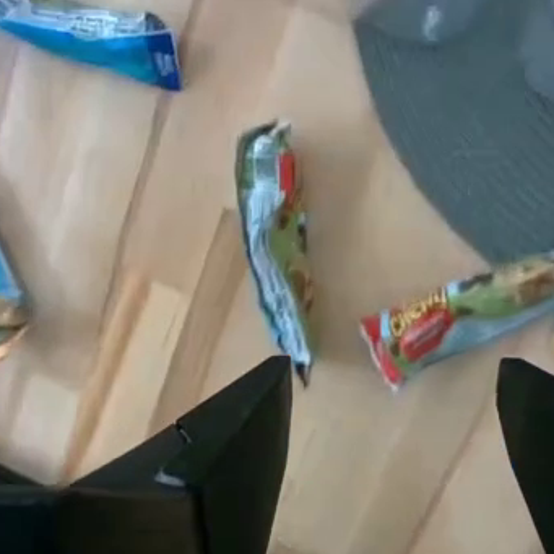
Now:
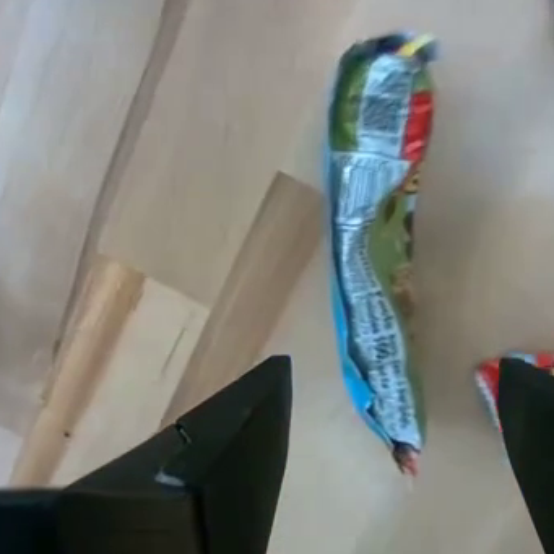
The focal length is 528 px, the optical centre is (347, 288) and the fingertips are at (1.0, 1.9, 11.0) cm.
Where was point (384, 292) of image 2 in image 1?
[280, 271]
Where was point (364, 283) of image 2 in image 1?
[267, 265]
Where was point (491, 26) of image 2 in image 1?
[337, 108]
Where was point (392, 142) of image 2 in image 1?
[274, 182]
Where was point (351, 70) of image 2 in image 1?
[244, 144]
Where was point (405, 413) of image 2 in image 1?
[299, 342]
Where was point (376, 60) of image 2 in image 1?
[257, 138]
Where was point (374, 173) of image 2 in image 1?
[265, 200]
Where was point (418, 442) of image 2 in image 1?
[308, 361]
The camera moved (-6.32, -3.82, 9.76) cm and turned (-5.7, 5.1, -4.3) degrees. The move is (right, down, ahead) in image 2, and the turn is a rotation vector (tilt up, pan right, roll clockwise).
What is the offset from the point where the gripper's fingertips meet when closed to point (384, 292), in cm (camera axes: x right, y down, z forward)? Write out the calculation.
Same point in image 1: (280, 271)
Lens distortion: small
With the camera's turn undone = (280, 271) rotated by (5.7, -5.1, 4.3) degrees = (234, 210)
Parallax in x = 234 - 384 = -150 px
Pixels from centre = 234 - 347 = -113 px
Depth = (focal length * move right - pixels from centre * move ahead) / parallax = (528 * (-6.32) - (-113) * 9.76) / (-150) = (-3336.96 - (-1102.88)) / (-150) = -2234.08 / (-150) = 14.9 cm
Right of the camera = (x - centre x) * depth / focal length = (384 - 347) * 14.9 / 528 = 1.0 cm
Down from the camera = (y - centre y) * depth / focal length = (292 - 288) * 14.9 / 528 = 0.1 cm
From the fingertips = (right, down, depth) - fingertips = (1.0, 0.1, 14.9) - (1.0, 1.9, 11.0) = (0.0, -1.8, 3.9) cm
Between the fingers? no
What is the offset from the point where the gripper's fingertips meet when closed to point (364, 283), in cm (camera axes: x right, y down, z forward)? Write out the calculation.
Same point in image 1: (267, 265)
Lens distortion: small
With the camera's turn undone = (267, 265) rotated by (5.7, -5.1, 4.3) degrees = (221, 203)
Parallax in x = 221 - 364 = -143 px
Pixels from centre = 221 - 347 = -126 px
Depth = (focal length * move right - pixels from centre * move ahead) / parallax = (528 * (-6.32) - (-126) * 9.76) / (-143) = (-3336.96 - (-1229.76)) / (-143) = -2107.2 / (-143) = 14.7 cm
Right of the camera = (x - centre x) * depth / focal length = (364 - 347) * 14.7 / 528 = 0.5 cm
Down from the camera = (y - centre y) * depth / focal length = (283 - 288) * 14.7 / 528 = -0.1 cm
From the fingertips = (right, down, depth) - fingertips = (0.5, -0.1, 14.7) - (1.0, 1.9, 11.0) = (-0.5, -2.0, 3.7) cm
Between the fingers? no
